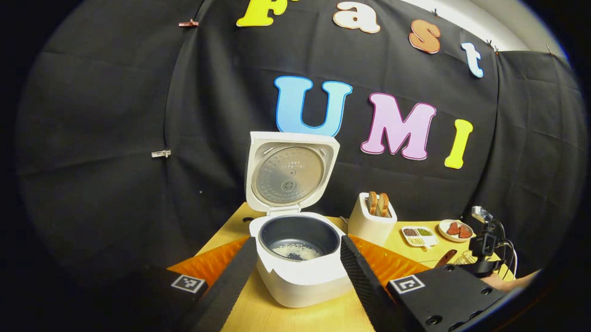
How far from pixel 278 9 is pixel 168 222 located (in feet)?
4.333

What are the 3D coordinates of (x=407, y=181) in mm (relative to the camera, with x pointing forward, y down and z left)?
(799, 95, -526)

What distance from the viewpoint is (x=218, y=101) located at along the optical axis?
0.762 meters

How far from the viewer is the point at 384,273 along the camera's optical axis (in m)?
0.084

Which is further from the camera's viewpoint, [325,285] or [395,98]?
[395,98]

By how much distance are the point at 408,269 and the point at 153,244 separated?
104.7 cm

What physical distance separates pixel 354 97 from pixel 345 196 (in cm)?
50.0

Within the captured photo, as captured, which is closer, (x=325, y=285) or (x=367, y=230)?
(x=325, y=285)

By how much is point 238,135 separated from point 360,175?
57.2 cm

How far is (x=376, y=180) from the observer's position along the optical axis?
2.677 ft

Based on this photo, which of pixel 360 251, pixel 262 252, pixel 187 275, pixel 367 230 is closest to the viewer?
pixel 187 275

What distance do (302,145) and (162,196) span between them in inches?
30.30

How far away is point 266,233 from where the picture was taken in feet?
1.592

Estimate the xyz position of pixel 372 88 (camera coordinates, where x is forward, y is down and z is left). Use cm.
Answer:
(70.8, -36.7, -32.7)

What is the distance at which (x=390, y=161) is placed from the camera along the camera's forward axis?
0.783 m

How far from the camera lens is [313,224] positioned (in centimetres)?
52.8

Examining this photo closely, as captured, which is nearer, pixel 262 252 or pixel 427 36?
pixel 262 252

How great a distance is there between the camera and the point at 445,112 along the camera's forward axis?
2.262 ft

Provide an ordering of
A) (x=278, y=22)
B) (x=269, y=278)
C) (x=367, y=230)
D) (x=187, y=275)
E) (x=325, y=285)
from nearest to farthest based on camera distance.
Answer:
(x=187, y=275) → (x=325, y=285) → (x=269, y=278) → (x=367, y=230) → (x=278, y=22)

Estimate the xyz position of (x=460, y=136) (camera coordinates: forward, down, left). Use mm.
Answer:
(706, -151, -843)

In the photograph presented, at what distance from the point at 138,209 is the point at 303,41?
3.629ft

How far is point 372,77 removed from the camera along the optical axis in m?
0.694

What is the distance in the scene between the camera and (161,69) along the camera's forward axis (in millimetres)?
599
